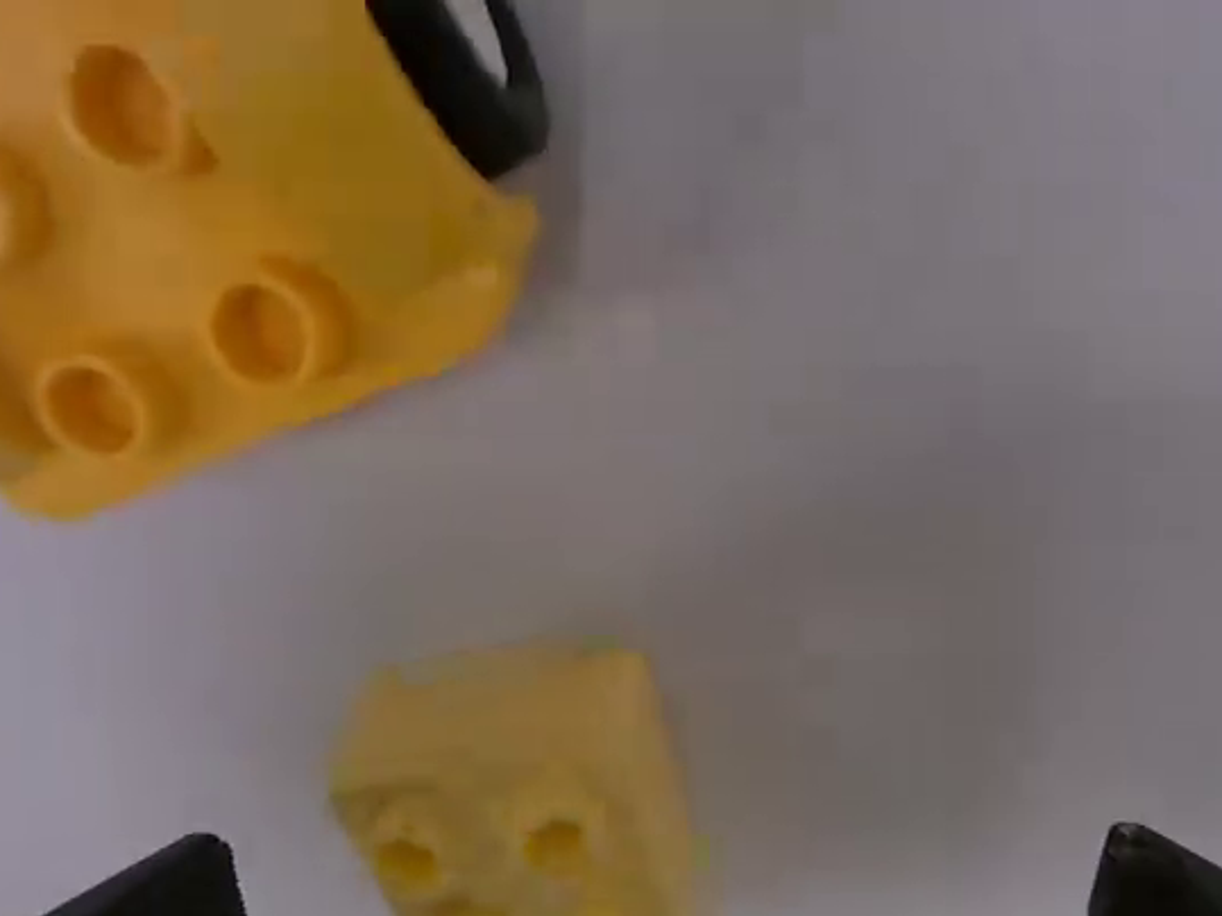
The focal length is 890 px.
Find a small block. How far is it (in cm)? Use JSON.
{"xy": [524, 828], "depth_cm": 9.1}
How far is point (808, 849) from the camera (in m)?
0.117
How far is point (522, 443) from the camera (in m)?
0.093
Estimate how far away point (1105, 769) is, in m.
0.108
